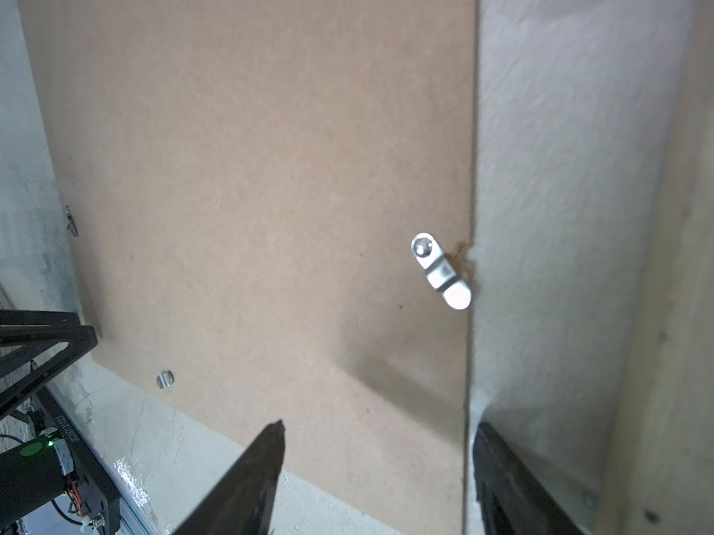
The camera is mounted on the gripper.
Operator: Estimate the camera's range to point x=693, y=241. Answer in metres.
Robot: About 0.059 metres.
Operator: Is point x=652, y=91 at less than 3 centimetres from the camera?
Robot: No.
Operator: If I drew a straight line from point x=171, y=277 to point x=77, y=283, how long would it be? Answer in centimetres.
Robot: About 15.4 centimetres.
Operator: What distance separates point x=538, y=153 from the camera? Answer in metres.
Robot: About 0.072 metres.
